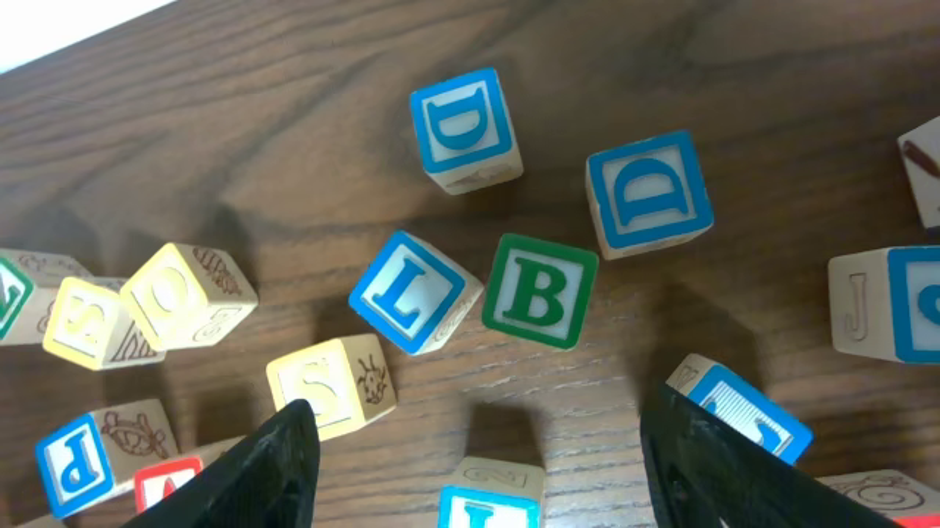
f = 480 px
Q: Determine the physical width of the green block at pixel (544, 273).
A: About 30 millimetres
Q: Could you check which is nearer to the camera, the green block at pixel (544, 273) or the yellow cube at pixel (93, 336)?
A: The green block
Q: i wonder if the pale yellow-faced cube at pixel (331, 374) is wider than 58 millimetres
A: No
